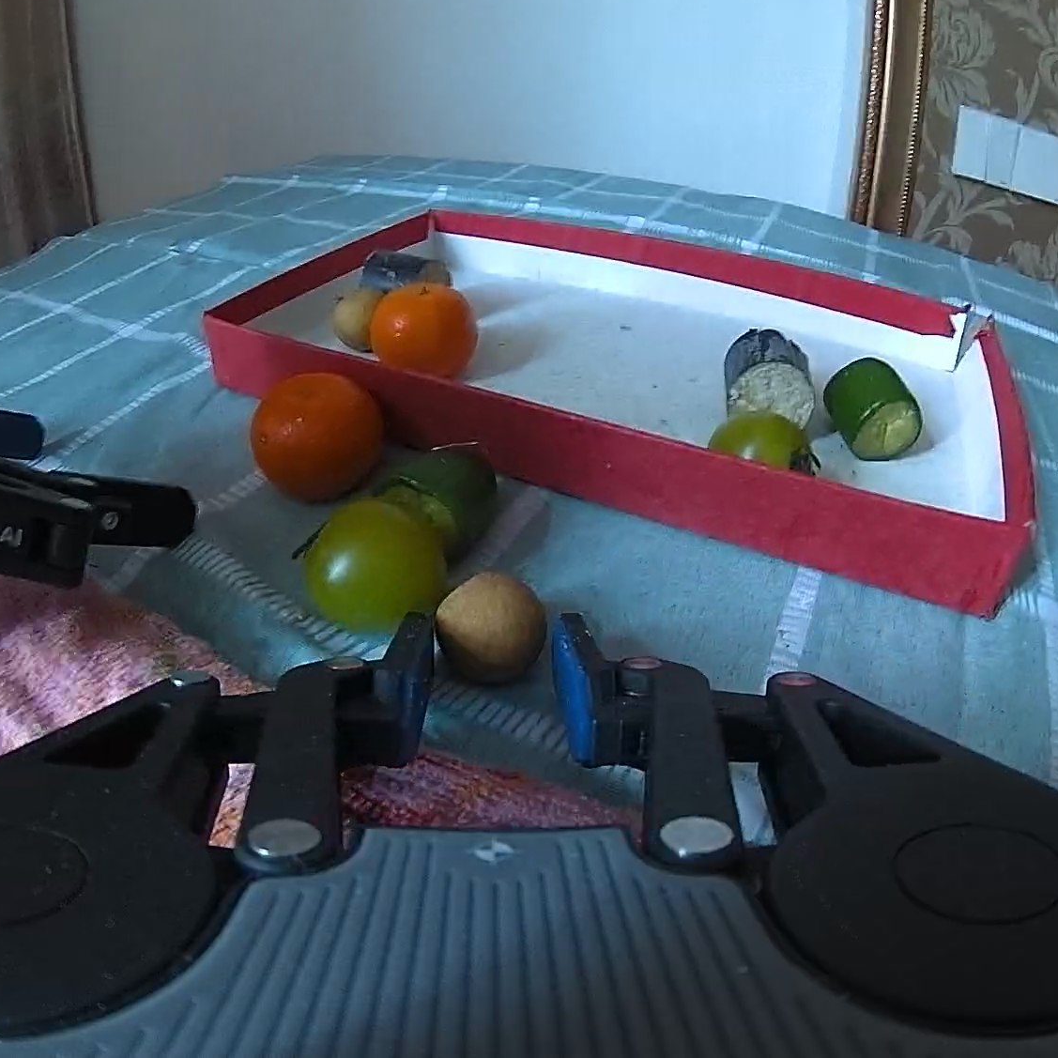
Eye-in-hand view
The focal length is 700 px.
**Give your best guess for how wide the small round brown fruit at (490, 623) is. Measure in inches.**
Roughly 0.9 inches

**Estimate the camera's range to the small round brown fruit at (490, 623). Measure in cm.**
Roughly 14.0 centimetres

